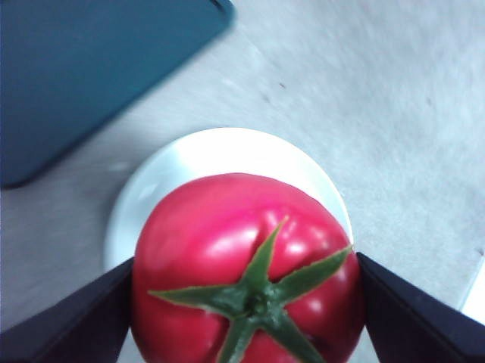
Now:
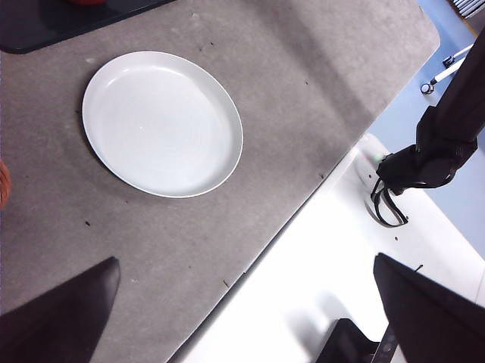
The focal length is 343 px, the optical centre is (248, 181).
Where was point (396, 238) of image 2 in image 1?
out of view
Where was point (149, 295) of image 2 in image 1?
out of view
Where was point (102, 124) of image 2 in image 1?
hidden
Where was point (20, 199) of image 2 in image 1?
out of view
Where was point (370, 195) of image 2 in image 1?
out of view
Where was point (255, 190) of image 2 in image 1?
hidden
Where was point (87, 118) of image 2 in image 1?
hidden
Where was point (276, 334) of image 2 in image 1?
out of view
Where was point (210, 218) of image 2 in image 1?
out of view
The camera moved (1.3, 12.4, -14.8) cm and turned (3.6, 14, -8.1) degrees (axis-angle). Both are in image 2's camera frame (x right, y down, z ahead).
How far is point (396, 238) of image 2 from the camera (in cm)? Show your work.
Same point in image 1: out of view, so can't triangulate
Estimated depth ≈ 54.5 cm
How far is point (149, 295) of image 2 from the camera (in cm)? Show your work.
Same point in image 1: out of view, so can't triangulate
Estimated depth ≈ 34.8 cm
